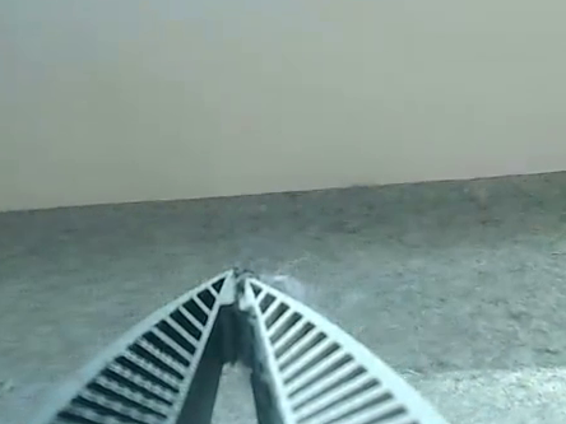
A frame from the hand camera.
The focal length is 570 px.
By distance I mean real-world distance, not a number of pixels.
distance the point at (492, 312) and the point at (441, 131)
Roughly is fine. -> 18 cm
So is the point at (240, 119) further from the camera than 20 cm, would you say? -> yes
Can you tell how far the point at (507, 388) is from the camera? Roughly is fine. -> 31 cm
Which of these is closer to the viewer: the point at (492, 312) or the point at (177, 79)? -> the point at (492, 312)
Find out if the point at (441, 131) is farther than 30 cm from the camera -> yes
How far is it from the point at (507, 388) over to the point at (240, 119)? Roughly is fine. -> 29 cm
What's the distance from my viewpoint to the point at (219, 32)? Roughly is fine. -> 45 cm
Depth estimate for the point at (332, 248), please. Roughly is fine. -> 43 cm
